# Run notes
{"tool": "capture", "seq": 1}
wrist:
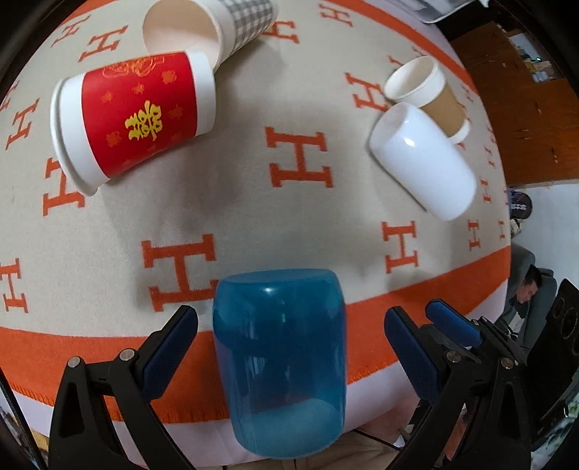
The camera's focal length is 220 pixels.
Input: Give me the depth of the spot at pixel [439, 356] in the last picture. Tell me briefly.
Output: Looks like 63 mm.
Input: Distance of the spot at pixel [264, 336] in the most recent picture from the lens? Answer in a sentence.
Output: The spot at pixel [264, 336] in the most recent picture sits about 86 mm away.
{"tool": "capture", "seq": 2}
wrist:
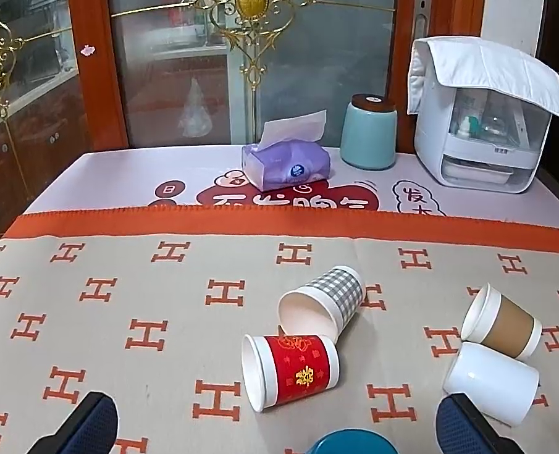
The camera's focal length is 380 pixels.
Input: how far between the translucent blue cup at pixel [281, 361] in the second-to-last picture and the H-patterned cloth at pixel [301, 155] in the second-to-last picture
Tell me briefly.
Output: Around 129 mm.
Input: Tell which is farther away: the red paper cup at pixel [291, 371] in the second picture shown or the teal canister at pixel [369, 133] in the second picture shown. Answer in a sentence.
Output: The teal canister sits farther back.
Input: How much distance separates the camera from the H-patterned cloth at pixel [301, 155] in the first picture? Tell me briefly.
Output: Around 148 mm.
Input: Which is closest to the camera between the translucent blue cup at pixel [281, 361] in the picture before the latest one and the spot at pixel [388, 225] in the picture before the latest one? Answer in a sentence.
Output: That would be the translucent blue cup at pixel [281, 361] in the picture before the latest one.
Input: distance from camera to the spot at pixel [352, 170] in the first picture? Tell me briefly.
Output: Estimated at 162 mm.
